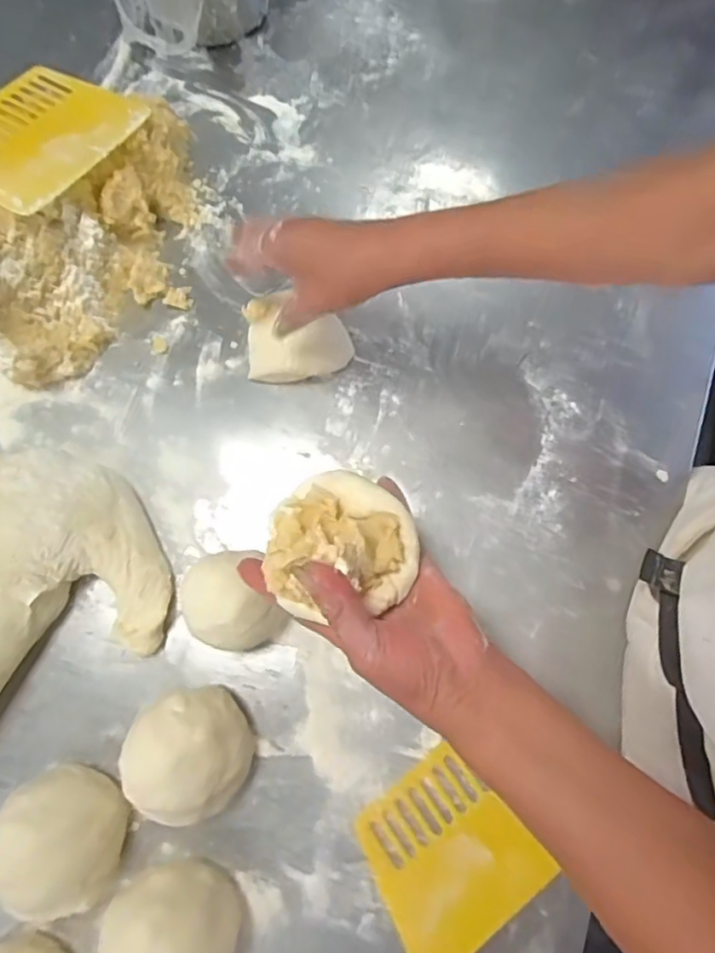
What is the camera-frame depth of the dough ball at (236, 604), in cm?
47.0
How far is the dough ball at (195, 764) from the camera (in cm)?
43.4
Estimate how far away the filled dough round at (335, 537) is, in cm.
37.4
